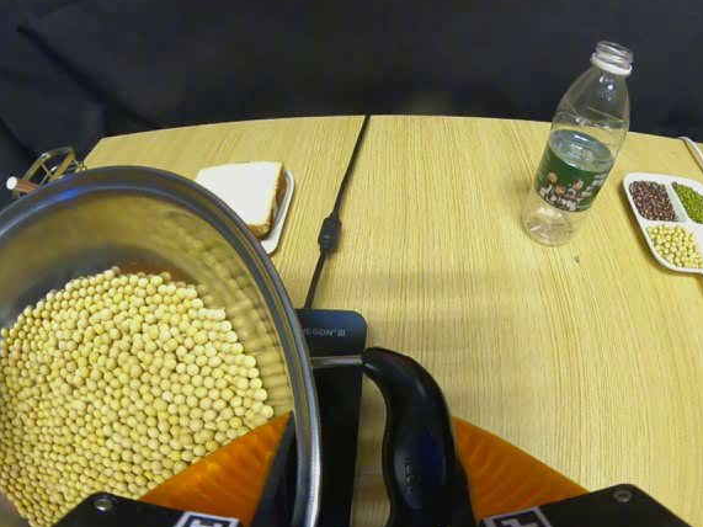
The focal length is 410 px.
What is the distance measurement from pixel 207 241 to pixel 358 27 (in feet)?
1.546

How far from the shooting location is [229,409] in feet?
0.565

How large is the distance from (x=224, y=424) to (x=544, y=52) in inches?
24.84

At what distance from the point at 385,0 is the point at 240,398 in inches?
21.41

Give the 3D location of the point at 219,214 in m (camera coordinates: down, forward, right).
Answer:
(-0.021, 0.149, -0.052)

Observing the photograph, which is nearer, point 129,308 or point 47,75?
point 129,308

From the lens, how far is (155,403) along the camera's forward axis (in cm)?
17.5

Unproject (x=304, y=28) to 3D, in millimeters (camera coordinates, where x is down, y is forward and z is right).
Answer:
(-378, 465, -68)

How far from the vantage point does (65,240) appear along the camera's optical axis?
0.663 feet

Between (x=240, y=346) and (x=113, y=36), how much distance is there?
61.3cm

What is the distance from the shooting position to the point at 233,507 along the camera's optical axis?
77mm

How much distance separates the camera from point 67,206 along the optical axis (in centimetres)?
18.4

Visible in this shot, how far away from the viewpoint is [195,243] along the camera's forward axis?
182 mm

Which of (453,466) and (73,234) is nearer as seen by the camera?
(453,466)

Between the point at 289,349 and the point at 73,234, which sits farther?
the point at 73,234

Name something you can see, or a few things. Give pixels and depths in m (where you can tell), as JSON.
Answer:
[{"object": "cable", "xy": [333, 221]}, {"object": "pot", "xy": [106, 214], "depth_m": 0.193}, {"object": "water bottle", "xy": [581, 147]}, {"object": "wooden table", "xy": [612, 373]}]

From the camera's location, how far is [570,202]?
11.19 inches

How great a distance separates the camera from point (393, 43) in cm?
48.2
